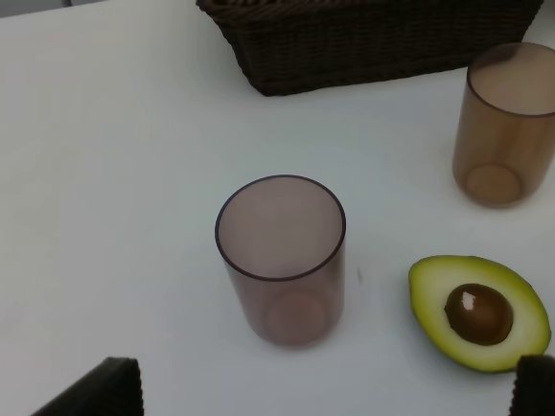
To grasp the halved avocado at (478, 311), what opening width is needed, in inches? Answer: 3.0 in
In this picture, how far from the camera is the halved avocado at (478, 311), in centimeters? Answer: 34.1 cm
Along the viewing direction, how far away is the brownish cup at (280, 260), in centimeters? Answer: 39.6 cm
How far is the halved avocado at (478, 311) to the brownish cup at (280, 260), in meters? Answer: 0.133 m
